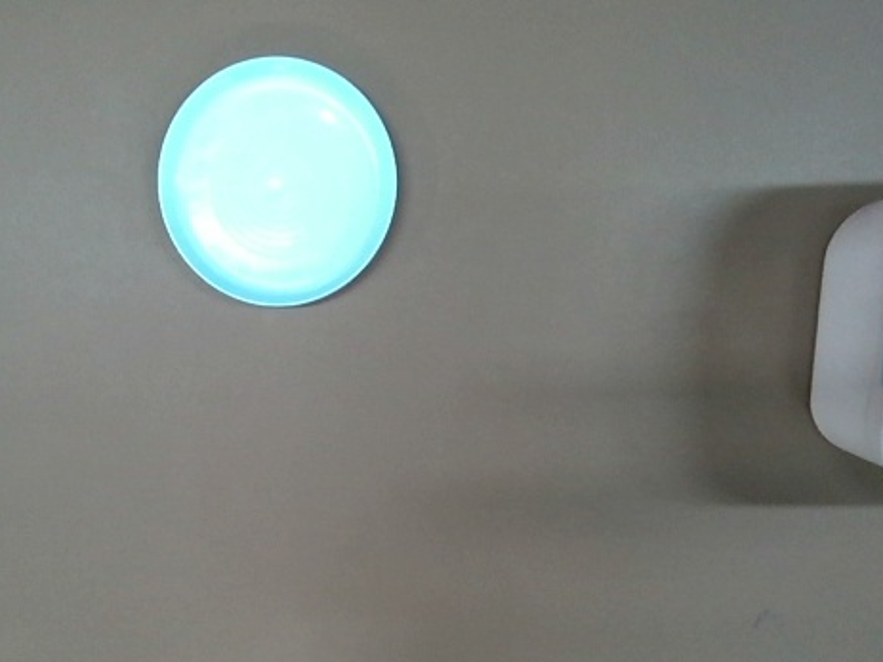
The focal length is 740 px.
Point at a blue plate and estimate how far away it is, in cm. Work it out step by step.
Pixel: (277, 184)
Edge pixels: (277, 56), (277, 306)
Span in the image = 306 - 56 = 250 px
Physical span ≈ 18.6 cm
Depth = focal length · physical span / span in the image = 740 · 18.6 / 250 = 55.1 cm
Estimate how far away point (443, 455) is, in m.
0.622
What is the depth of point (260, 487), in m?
0.632
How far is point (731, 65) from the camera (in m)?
0.558
